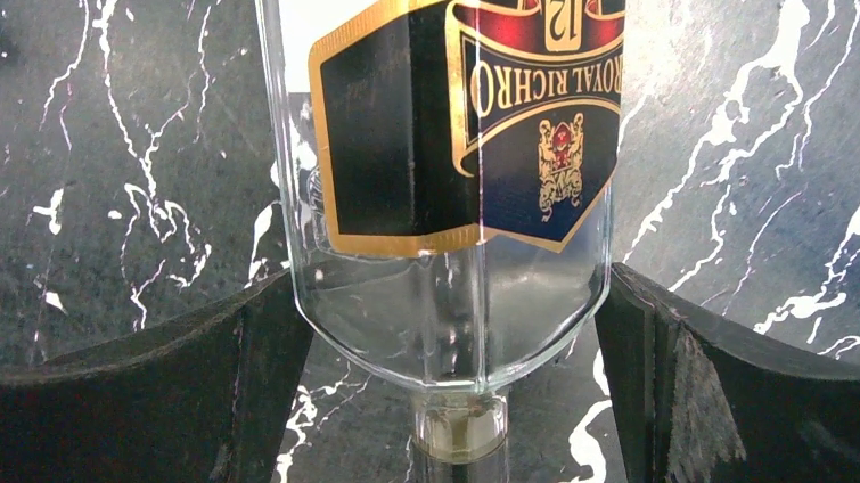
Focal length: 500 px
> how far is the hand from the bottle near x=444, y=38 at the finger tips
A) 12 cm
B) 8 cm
B) 8 cm
